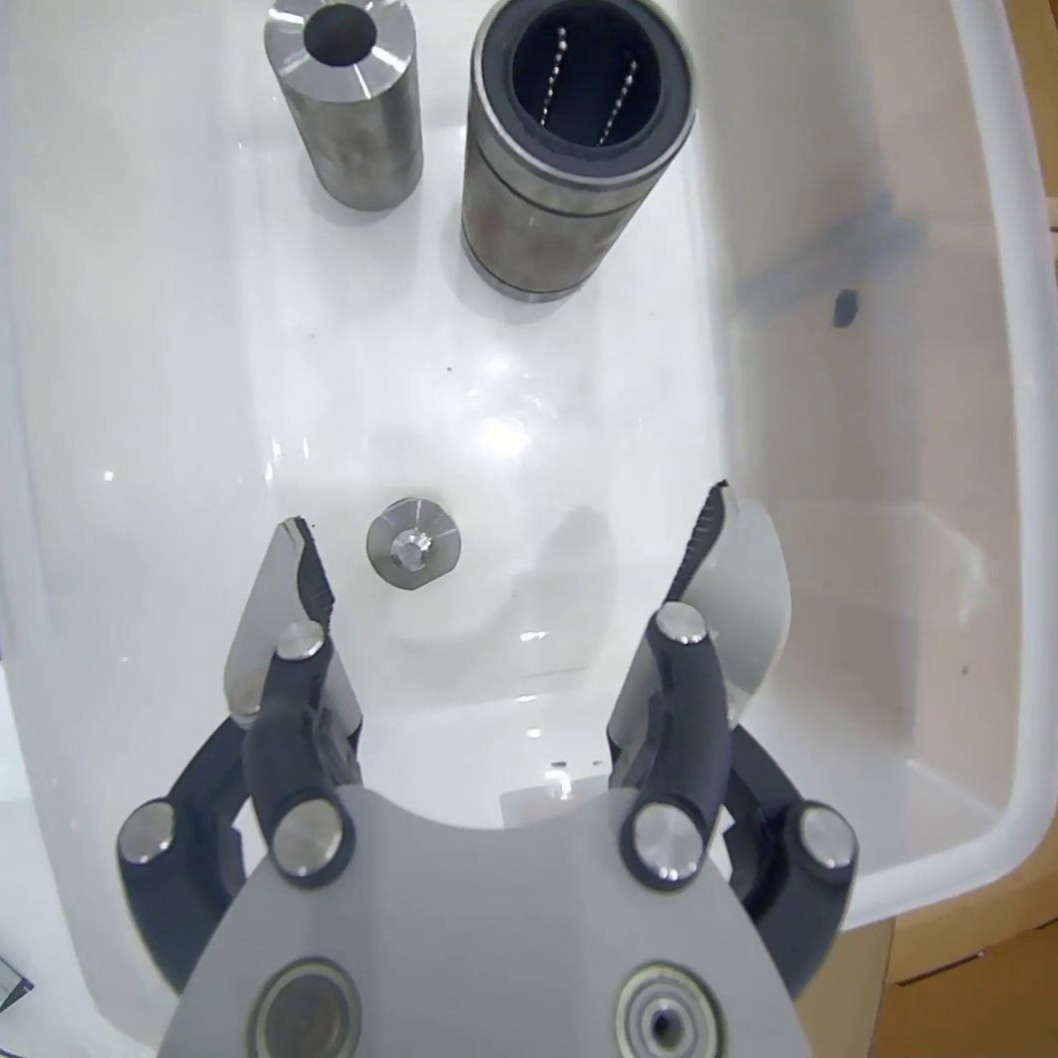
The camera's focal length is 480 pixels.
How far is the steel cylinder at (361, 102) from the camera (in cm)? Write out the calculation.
Real size ≈ 3.4 cm
Edges: (289, 107), (418, 99)
Size in the image = √((418 - 289)² + (107 - 99)²) = 129 px
Distance from the camera = focal length × real size / size in the image = 480 × 3.4 / 129 = 12.7 cm
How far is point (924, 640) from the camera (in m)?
0.113
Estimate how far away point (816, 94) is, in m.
0.120
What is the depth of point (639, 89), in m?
0.107
